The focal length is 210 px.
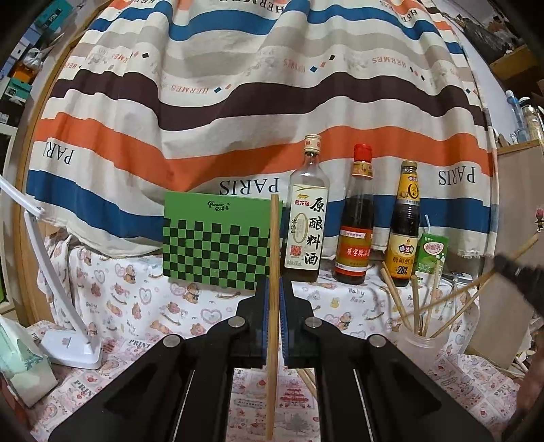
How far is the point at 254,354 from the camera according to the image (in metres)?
0.066

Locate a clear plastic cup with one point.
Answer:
[419,347]

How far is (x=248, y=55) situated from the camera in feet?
1.083

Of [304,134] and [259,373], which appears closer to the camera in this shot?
[259,373]

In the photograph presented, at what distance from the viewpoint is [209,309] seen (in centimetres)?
31.6

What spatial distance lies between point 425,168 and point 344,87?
24.5cm

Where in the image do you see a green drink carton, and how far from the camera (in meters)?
(432, 255), 0.336 meters

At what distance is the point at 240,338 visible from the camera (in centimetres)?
7.2

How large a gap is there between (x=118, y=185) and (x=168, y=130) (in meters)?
0.145

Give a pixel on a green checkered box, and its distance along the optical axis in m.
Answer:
(218,241), 0.286 m

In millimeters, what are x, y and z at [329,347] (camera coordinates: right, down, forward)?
(21, 42, 62)

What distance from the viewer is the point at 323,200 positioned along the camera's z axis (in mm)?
334

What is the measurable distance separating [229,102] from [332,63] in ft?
0.807

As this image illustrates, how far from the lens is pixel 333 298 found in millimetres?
319

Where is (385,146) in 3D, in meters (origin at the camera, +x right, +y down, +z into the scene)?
(0.229, -0.161, 0.350)

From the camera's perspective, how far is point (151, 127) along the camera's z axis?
0.307 m

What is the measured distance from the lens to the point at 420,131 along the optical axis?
0.335 metres

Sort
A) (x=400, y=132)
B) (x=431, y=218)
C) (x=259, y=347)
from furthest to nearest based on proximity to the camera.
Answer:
(x=431, y=218)
(x=400, y=132)
(x=259, y=347)

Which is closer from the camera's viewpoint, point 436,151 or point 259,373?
point 259,373

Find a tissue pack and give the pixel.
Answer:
(20, 364)

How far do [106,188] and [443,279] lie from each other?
74.3cm

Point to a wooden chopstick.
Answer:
(273,258)
